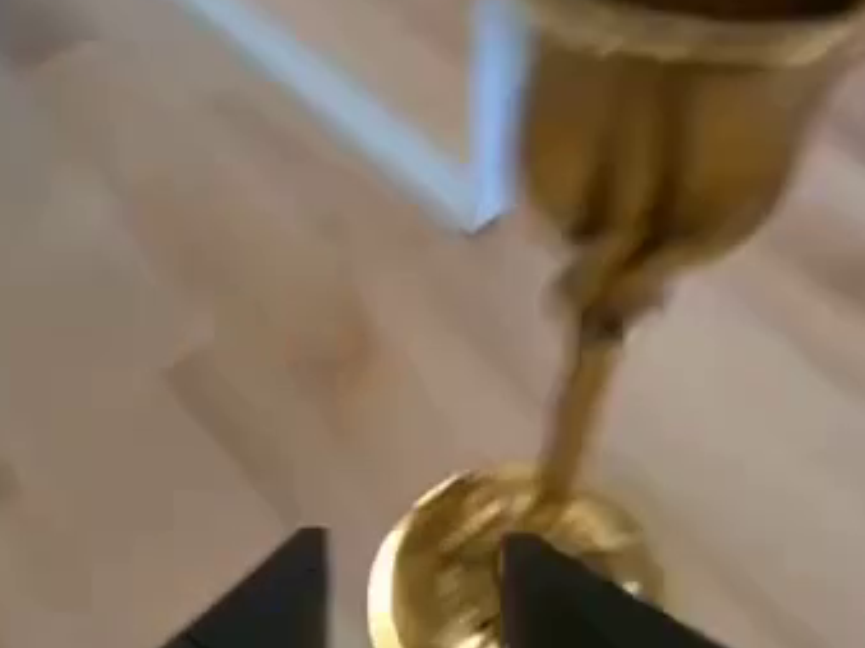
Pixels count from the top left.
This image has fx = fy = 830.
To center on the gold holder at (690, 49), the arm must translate right.
